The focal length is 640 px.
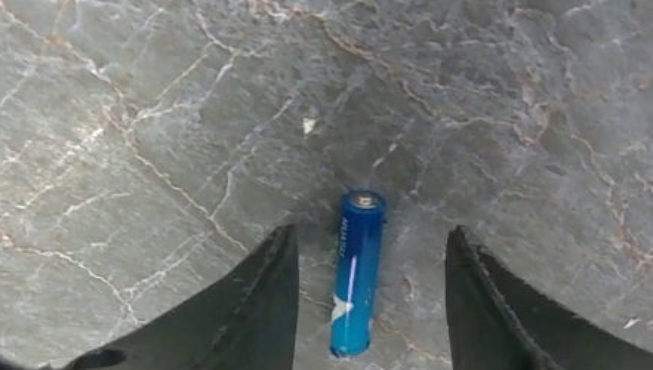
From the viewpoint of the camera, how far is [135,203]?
0.477ft

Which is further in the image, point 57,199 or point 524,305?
point 57,199

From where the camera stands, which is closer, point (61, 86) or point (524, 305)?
point (524, 305)

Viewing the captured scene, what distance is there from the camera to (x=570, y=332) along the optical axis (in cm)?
8.3

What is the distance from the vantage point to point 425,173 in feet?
0.498

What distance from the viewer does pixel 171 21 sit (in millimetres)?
128

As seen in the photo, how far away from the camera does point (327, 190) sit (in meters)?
0.150

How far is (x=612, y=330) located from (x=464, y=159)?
8.1cm

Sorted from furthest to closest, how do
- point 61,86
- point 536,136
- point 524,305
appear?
1. point 536,136
2. point 61,86
3. point 524,305

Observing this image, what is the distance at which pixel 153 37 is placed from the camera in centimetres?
12.9

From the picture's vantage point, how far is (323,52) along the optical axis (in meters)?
0.135

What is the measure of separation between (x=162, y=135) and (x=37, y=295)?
0.050 metres

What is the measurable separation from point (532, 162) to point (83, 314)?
11.4 cm

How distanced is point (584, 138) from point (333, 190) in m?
0.063

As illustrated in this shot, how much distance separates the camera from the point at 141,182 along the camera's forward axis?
0.470 feet

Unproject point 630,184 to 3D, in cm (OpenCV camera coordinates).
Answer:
(8.0, 0.0, 16.2)

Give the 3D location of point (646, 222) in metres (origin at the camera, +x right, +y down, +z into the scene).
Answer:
(0.088, 0.010, 0.169)

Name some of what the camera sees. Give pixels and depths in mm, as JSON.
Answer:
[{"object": "bright blue battery", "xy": [357, 274], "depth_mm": 154}]
